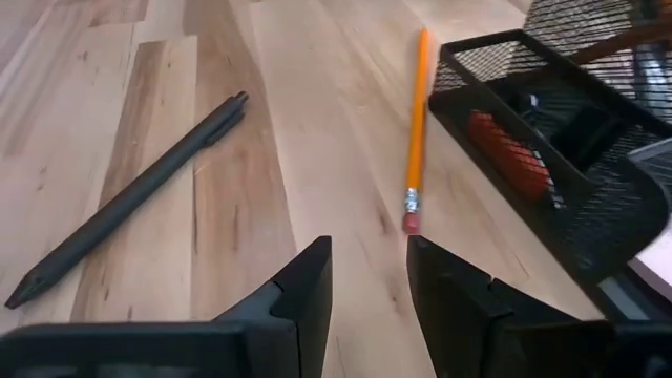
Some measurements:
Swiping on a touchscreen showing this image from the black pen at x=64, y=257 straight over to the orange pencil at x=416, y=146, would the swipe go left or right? Right.
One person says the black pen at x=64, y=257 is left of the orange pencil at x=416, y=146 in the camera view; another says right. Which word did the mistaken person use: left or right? Right.
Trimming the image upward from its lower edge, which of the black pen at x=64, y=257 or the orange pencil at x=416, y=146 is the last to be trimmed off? The orange pencil.
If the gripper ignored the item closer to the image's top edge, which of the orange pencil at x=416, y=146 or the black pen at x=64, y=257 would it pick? The black pen.
